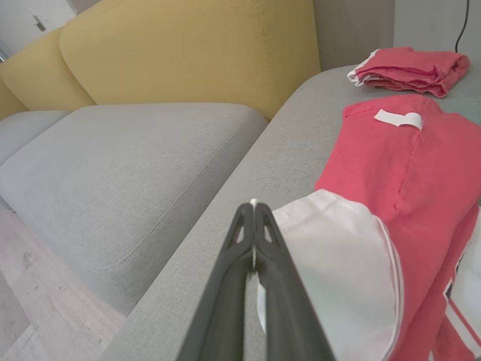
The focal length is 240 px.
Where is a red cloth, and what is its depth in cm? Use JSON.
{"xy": [400, 68], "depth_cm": 38.7}
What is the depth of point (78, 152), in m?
0.725
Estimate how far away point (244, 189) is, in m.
0.390
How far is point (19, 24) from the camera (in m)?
1.617
